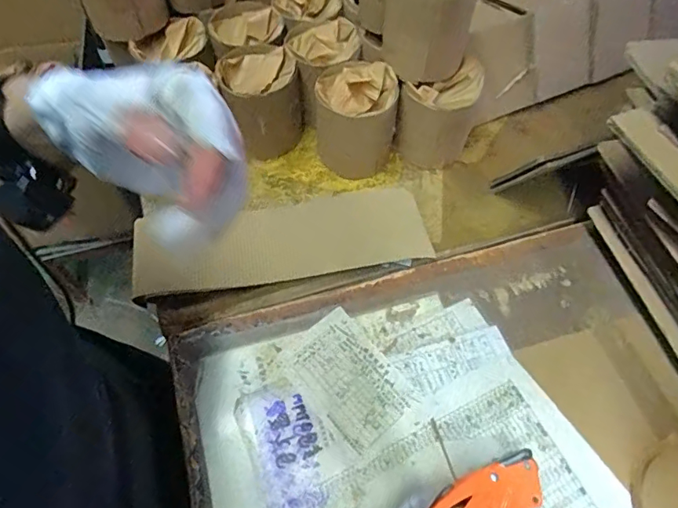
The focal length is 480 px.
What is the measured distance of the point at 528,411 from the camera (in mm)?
516

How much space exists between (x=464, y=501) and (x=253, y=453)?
0.209m

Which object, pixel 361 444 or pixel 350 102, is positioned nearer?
pixel 361 444

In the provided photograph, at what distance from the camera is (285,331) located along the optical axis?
0.562 meters

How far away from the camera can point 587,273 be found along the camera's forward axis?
0.606m

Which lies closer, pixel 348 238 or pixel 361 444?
pixel 361 444

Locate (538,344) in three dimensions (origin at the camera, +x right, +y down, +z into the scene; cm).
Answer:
(23.2, 10.5, 56.2)

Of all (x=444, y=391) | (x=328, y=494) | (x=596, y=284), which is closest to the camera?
(x=328, y=494)

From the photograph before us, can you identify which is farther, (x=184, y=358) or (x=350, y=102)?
(x=350, y=102)

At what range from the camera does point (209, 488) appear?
0.473m

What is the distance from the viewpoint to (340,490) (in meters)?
0.474

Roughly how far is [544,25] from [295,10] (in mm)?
457

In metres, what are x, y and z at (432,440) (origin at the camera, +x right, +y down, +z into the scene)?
(0.097, 0.194, 0.500)

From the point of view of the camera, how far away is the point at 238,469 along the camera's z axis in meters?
0.483

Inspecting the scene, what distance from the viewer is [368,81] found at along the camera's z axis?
2.060 feet

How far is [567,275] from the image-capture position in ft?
1.997

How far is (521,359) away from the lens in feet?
1.829

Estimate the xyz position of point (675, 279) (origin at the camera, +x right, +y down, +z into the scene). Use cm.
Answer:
(34.8, 2.6, 49.9)

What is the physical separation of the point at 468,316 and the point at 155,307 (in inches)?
14.77

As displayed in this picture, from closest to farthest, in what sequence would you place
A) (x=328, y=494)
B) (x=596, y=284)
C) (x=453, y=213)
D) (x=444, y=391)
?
(x=328, y=494)
(x=444, y=391)
(x=596, y=284)
(x=453, y=213)

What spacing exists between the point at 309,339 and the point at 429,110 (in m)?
0.326

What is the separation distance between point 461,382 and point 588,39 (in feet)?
2.195

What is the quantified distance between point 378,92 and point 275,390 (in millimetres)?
388
